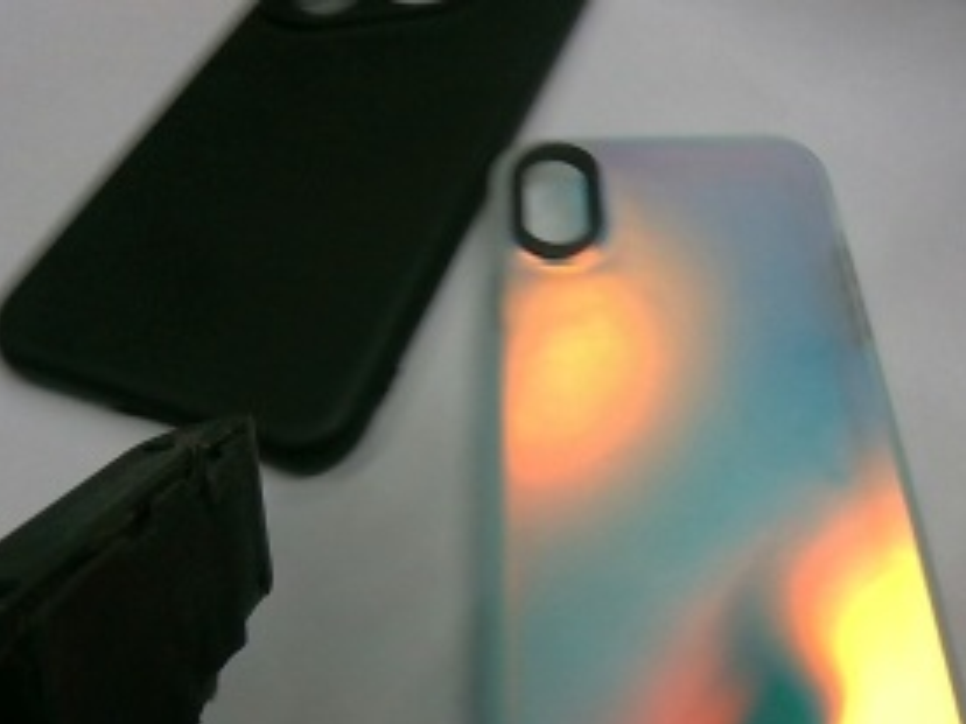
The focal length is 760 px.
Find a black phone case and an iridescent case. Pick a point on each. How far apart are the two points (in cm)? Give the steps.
Black phone case: pixel (225, 295), depth ≈ 14.8 cm
Iridescent case: pixel (722, 697), depth ≈ 12.6 cm
Difference across the image ≈ 11.6 cm
Depth difference = 14.8 - 12.6 = 2.2 cm
Total distance = √(difference across the image² + depth difference²) = √(11.6² + 2.2²) = 11.8 cm
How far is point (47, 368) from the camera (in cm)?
14.1
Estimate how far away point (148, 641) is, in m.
0.068
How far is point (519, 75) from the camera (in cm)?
17.9
